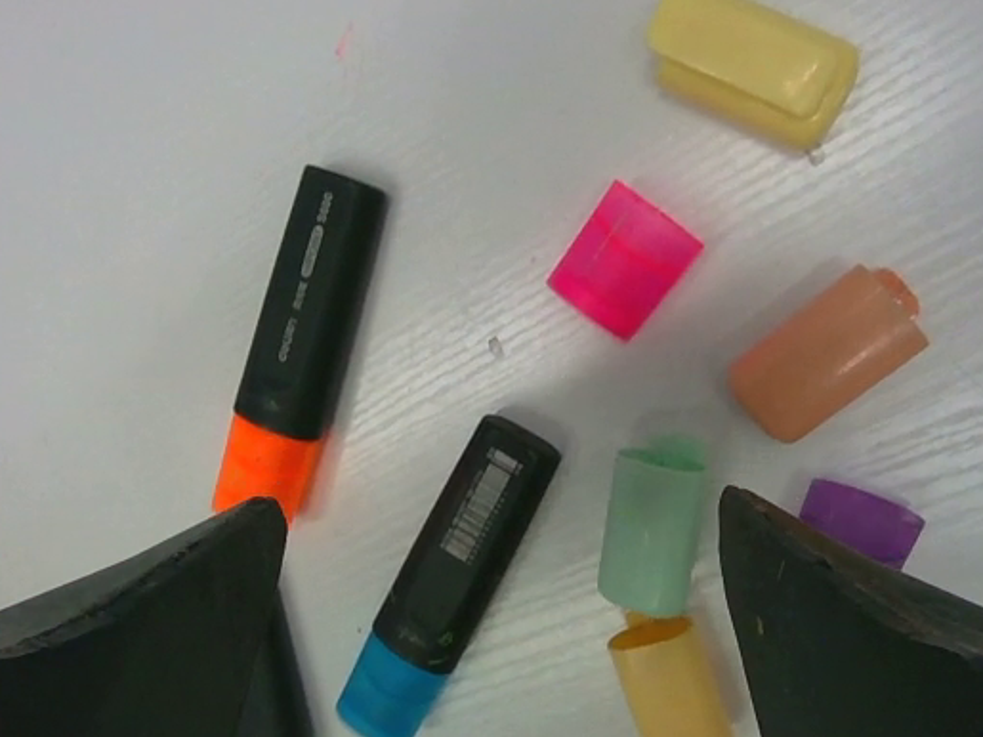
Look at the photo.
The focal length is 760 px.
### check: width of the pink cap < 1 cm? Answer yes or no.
No.

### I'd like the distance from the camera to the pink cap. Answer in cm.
The camera sees the pink cap at a depth of 17.8 cm.

